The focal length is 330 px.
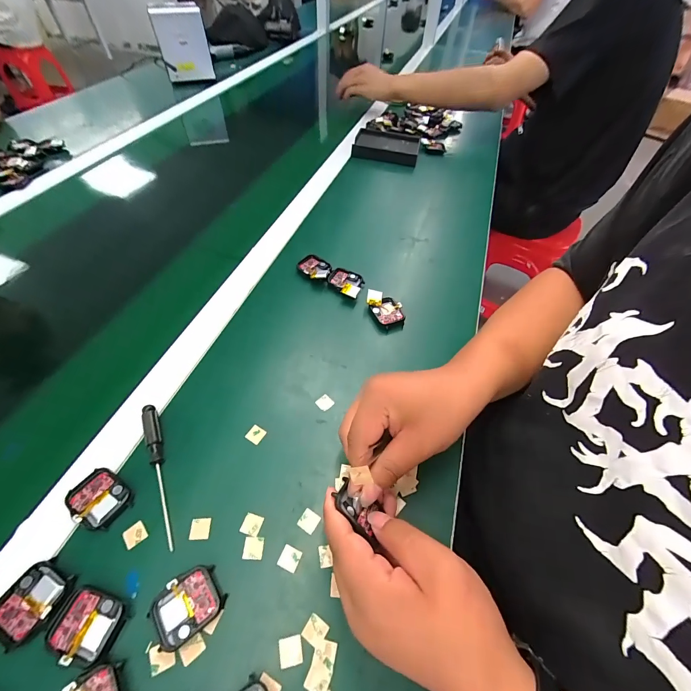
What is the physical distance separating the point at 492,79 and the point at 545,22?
198.1 centimetres

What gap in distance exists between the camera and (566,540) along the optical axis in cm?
23.0

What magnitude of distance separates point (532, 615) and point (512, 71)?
90.8cm

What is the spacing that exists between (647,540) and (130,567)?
0.348 meters

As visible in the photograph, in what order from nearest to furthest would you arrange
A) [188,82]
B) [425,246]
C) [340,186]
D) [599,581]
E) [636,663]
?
[636,663], [599,581], [425,246], [340,186], [188,82]

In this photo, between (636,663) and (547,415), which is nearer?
(636,663)

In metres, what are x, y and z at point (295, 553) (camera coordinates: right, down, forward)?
(-0.040, 0.170, 0.265)

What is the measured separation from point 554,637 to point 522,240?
1.155 meters

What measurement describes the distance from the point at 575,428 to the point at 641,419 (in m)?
0.051

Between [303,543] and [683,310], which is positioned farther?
[303,543]

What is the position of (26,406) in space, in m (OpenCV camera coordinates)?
(-0.314, 0.060, 0.321)

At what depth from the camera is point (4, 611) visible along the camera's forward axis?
229 millimetres

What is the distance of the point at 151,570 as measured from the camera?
25.3 centimetres

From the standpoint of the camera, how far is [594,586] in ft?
0.673

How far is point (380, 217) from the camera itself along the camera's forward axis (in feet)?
1.945

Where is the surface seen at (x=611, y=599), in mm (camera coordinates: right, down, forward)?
(159, 152, 195)

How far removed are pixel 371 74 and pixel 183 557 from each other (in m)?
0.972

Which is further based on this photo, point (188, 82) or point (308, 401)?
point (188, 82)

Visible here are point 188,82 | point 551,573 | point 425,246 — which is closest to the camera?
point 551,573

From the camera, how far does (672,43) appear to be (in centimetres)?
69.8

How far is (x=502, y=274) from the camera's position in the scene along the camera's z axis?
160.9 centimetres

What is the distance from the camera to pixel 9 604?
0.760 feet

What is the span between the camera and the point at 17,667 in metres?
0.215
